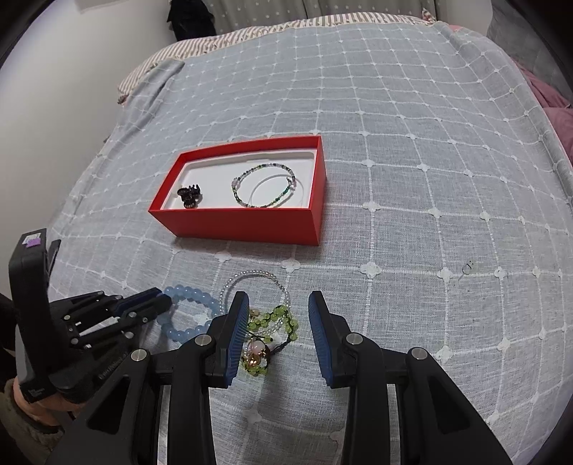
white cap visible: No.
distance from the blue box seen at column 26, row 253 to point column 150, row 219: Not in the image.
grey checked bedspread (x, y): column 412, row 179
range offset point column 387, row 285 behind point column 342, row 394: 3.6 centimetres.
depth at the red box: 19.0 centimetres.
